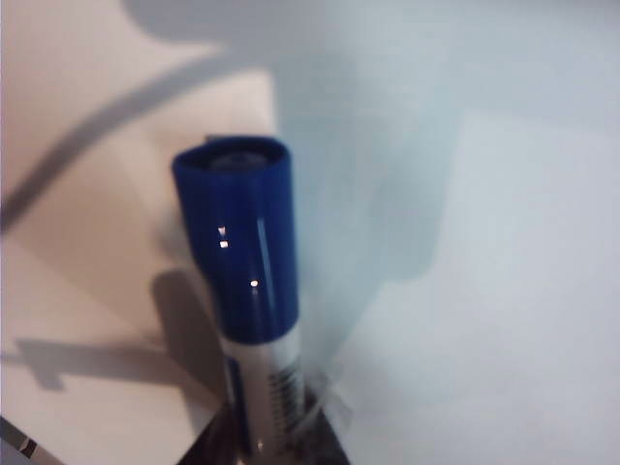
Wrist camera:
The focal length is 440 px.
Find the distance between pixel (445,310) and the camera. Report lengths in inches.

3.3 inches

What depth would a depth sensor at the camera report for pixel (89,210) (inches)?

3.3 inches

How much distance separates the camera from pixel (420,408) (inches)?

4.0 inches

How far is pixel (482,364) from me, looking through this camera (inches)?

3.6 inches

So how far is pixel (89,210) from pixel (511,230) (inches)?

3.0 inches

How much more remote from the camera is pixel (108,366) than pixel (511,230) (inches)?

1.4 inches

Kindly provide the distance between pixel (482,364) and pixel (108,366). Report lengths in inches.

3.5 inches

What is the distance between the camera and pixel (537,381) (inches)?

3.6 inches

